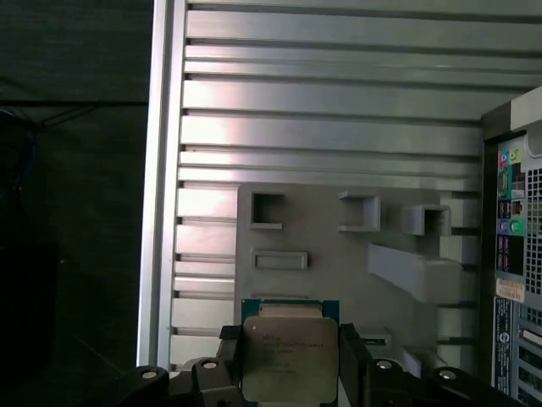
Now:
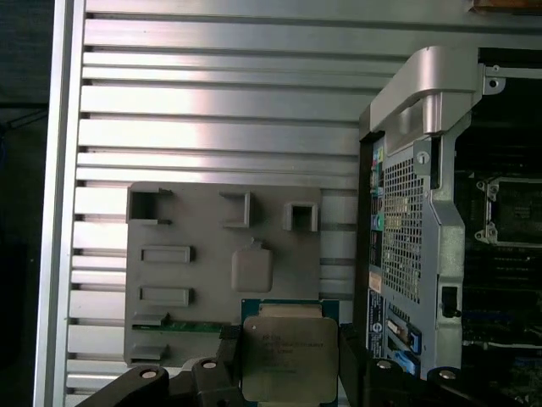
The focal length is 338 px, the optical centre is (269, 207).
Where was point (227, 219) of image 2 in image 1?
[343, 222]
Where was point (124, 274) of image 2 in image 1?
[230, 281]
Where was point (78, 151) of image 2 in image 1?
[180, 150]
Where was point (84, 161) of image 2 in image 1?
[186, 161]
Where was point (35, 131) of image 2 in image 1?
[65, 129]
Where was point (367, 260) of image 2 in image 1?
[493, 267]
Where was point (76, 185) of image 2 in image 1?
[178, 186]
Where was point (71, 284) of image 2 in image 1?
[173, 291]
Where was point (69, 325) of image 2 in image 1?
[171, 335]
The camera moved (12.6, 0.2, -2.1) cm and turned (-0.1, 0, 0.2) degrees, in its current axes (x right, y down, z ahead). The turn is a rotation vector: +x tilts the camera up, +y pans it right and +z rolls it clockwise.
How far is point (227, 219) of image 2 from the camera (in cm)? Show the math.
In image 1: (343, 222)
Lens distortion: small
Corrected for the turn = (343, 222) rotated by (0.1, 0, -0.2) degrees = (343, 221)
Shift in x = 343 - 227 = 116 px
Pixels from centre = 343 - 269 = 74 px
Depth = (focal length · move right - pixels from centre · move ahead) / shift = (338 · 12.6 - 74 · (-2.1)) / 116 = (4258.8 - (-155.4)) / 116 = 4414.2 / 116 = 38.1 cm
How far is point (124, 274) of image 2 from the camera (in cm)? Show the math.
In image 1: (230, 281)
Lens distortion: small
Corrected for the turn = (230, 281) rotated by (0.1, 0, -0.2) degrees = (230, 281)
Shift in x = 230 - 124 = 106 px
Pixels from centre = 230 - 269 = -39 px
Depth = (focal length · move right - pixels from centre · move ahead) / shift = (338 · 12.6 - (-39) · (-2.1)) / 106 = (4258.8 - 81.9) / 106 = 4176.9 / 106 = 39.4 cm
